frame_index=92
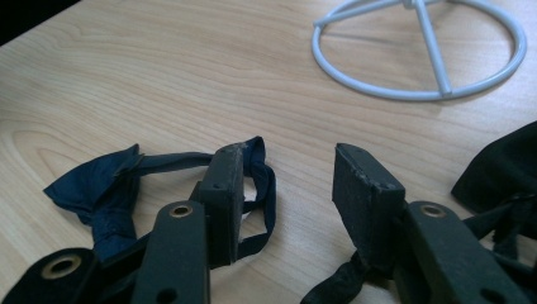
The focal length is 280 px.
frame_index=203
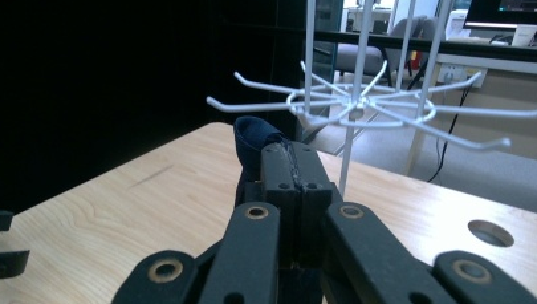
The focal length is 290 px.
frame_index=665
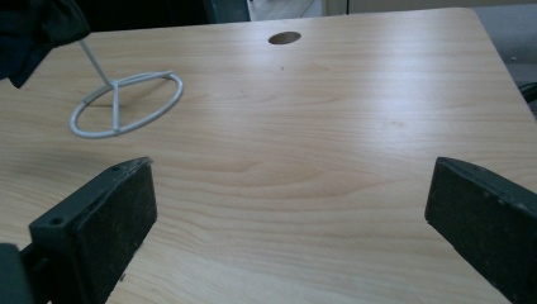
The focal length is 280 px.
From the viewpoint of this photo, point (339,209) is 7in away.
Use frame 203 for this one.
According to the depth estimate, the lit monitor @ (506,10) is 55in from the camera.
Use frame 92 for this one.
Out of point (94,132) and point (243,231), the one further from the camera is point (94,132).
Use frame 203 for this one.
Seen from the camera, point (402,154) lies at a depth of 76in.
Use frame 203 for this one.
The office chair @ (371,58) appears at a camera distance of 119in.
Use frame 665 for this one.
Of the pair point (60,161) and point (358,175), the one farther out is point (60,161).
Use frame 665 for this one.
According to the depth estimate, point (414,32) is 14in from the camera.
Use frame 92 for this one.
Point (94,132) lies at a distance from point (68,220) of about 3in.
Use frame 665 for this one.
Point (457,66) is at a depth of 11in.
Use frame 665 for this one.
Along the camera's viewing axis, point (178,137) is 11in out.
